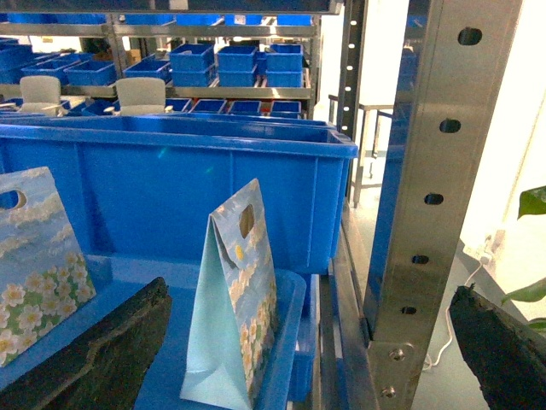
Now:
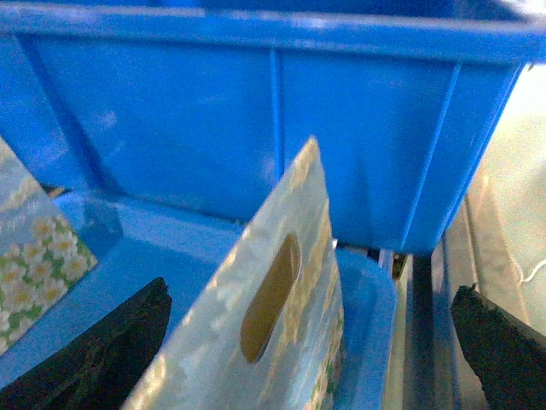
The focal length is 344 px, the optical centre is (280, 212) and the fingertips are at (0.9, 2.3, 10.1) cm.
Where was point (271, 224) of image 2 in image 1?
[242, 197]
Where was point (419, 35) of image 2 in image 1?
[297, 146]
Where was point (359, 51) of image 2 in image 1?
[272, 153]
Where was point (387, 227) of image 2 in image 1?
[298, 254]
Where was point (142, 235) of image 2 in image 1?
[129, 276]
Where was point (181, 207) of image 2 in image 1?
[163, 254]
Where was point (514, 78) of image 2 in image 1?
[343, 163]
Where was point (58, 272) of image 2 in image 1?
[73, 294]
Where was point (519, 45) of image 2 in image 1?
[341, 150]
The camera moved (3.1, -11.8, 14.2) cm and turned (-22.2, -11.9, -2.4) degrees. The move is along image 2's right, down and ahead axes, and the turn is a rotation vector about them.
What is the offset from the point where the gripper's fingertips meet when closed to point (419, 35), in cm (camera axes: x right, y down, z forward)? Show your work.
Same point in image 1: (297, 146)
Lens distortion: small
Corrected for the turn = (297, 146) rotated by (22.2, 11.9, 2.4) degrees = (388, -16)
Disparity in y = -16 − 35 = -51 px
Pixels from centre = -16 − 212 = -228 px
Depth = (focal length × move down − pixels from centre × move ahead) ÷ disparity = (344 × (-11.8) − (-228) × 14.2) ÷ (-51) = (-4059.2 − (-3237.6)) ÷ (-51) = -821.6 ÷ (-51) = 16.1 cm
Right of the camera = (x − centre x) × depth ÷ focal length = (419 − 280) × 16.1 ÷ 344 = 6.5 cm
Down from the camera = (y − centre y) × depth ÷ focal length = (35 − 212) × 16.1 ÷ 344 = -8.3 cm
From the fingertips = (right, down, depth) − fingertips = (6.5, -8.3, 16.1) − (0.9, 2.3, 10.1) = (5.6, -10.6, 6.0) cm
Between the fingers? no
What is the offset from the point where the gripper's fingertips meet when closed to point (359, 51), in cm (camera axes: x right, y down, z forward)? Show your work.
Same point in image 1: (272, 153)
Lens distortion: small
Corrected for the turn = (272, 153) rotated by (22.2, 11.9, 2.4) degrees = (356, -4)
Disparity in y = -4 − 51 = -55 px
Pixels from centre = -4 − 212 = -216 px
Depth = (focal length × move down − pixels from centre × move ahead) ÷ disparity = (344 × (-11.8) − (-216) × 14.2) ÷ (-55) = (-4059.2 − (-3067.2)) ÷ (-55) = -992 ÷ (-55) = 18.0 cm
Right of the camera = (x − centre x) × depth ÷ focal length = (359 − 280) × 18.0 ÷ 344 = 4.1 cm
Down from the camera = (y − centre y) × depth ÷ focal length = (51 − 212) × 18.0 ÷ 344 = -8.4 cm
From the fingertips = (right, down, depth) − fingertips = (4.1, -8.4, 18.0) − (0.9, 2.3, 10.1) = (3.2, -10.7, 7.9) cm
Between the fingers? no
